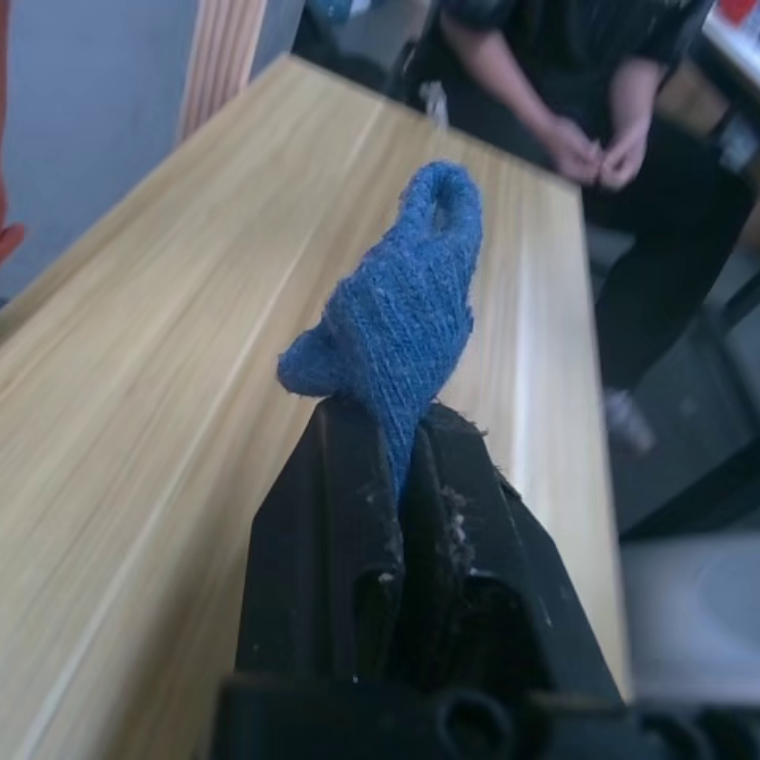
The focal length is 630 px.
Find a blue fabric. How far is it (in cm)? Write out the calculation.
Location: (385, 347)
Endpoints: (334, 290), (463, 347)
Size in the image = sqrt((463 - 334)^2 + (347 - 290)^2) = 141 px
True size ≈ 1.9 cm
Distance from the camera = focal length * true size / size in the image = 630 * 1.9 / 141 = 8.5 cm
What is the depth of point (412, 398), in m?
0.079
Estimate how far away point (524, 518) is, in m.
0.070
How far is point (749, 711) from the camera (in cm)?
5.2
